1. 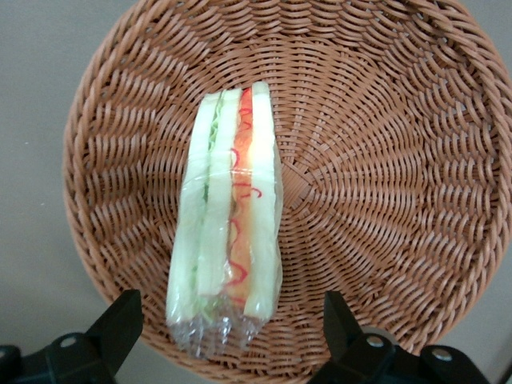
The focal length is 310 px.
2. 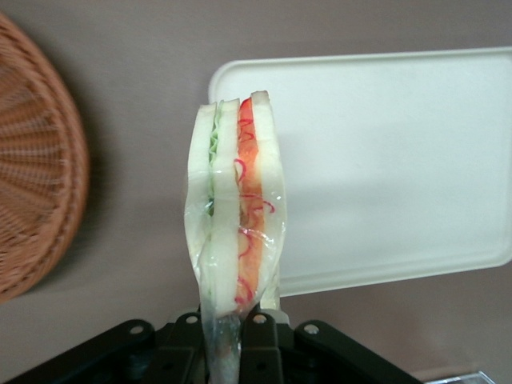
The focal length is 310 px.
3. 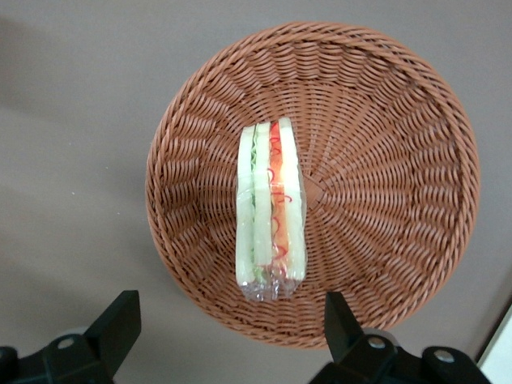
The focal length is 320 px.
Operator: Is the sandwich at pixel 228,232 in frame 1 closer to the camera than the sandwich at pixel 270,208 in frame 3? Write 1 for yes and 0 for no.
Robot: 1
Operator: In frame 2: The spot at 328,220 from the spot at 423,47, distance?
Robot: about 22.1cm
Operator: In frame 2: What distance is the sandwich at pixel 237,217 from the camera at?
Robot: about 13.7cm
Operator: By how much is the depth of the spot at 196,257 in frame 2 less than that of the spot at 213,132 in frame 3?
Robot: 18.5cm
